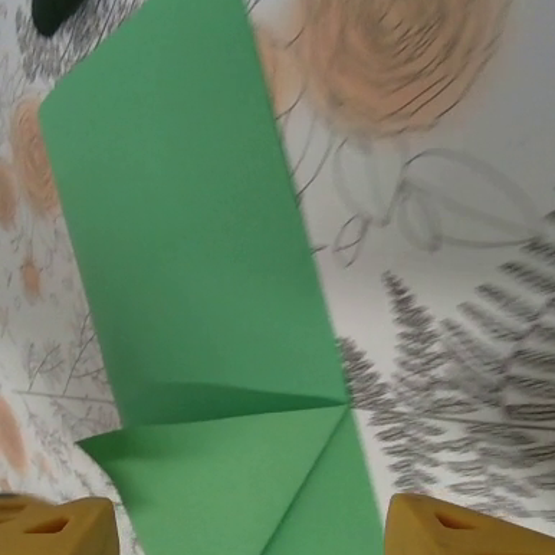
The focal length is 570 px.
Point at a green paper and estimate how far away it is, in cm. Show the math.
Pixel: (176, 183)
Endpoints: (130, 21), (237, 415)
Size in pixels = √((237 - 130)² + (415 - 21)²) = 408 px
True size ≈ 10.7 cm
Distance from the camera = focal length · true size / size in pixels = 570 · 10.7 / 408 = 14.9 cm
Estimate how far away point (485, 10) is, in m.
0.08
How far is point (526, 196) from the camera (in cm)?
8.7
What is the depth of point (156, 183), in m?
0.15
